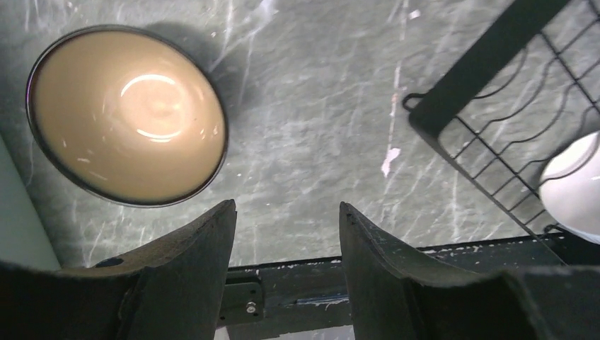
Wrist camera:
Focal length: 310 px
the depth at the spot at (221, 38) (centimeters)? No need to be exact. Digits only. 24
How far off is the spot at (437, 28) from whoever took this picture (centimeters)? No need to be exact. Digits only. 26
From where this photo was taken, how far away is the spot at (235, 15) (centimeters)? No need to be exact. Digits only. 24
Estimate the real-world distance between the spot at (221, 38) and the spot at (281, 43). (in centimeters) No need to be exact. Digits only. 5
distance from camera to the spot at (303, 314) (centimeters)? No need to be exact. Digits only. 39
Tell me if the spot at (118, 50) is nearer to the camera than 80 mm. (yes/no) no
